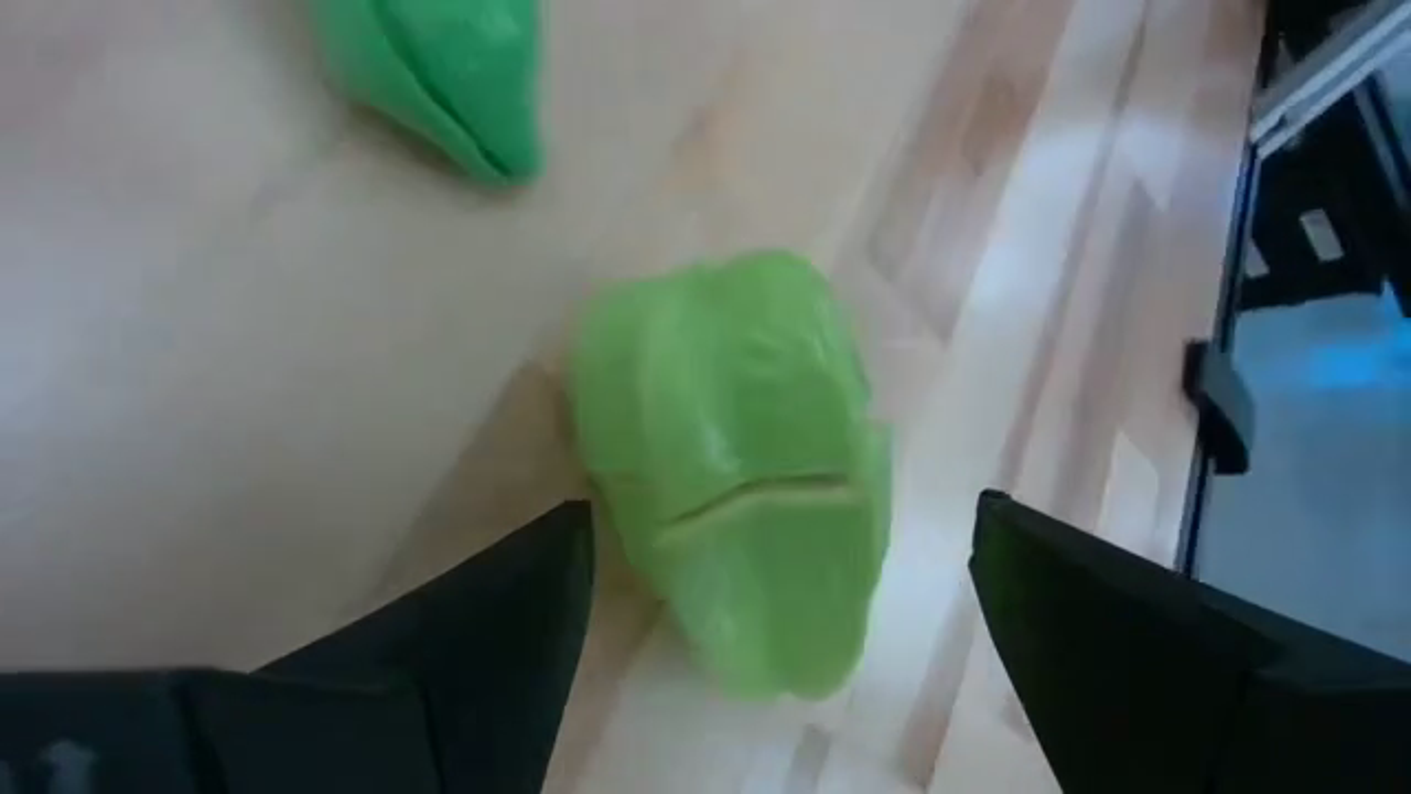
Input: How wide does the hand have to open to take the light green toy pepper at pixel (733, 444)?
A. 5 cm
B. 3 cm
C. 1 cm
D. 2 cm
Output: A
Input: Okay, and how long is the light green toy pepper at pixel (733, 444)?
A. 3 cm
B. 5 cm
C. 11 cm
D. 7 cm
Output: D
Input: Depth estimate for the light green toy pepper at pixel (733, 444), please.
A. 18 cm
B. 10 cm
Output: B
